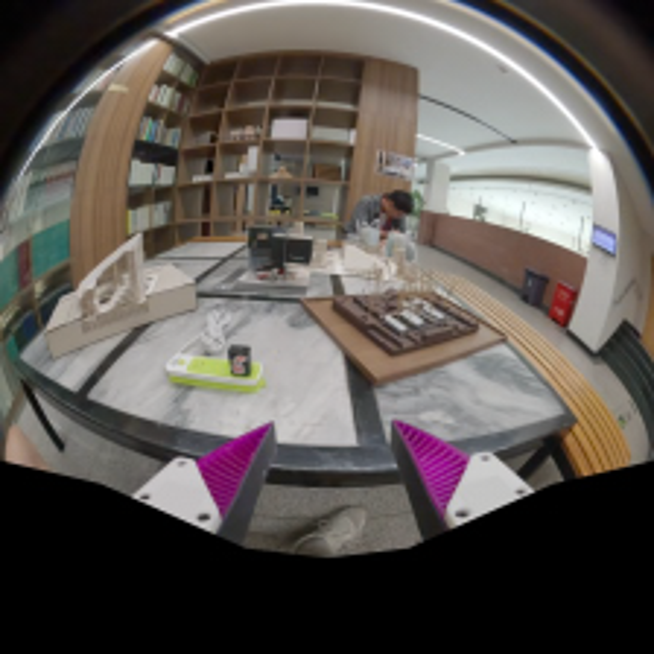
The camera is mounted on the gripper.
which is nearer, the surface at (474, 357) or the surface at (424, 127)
the surface at (474, 357)
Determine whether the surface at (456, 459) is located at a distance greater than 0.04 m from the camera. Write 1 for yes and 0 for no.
1
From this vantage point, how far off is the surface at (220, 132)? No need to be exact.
approx. 2.2 m
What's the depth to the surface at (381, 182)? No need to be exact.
approx. 2.6 m
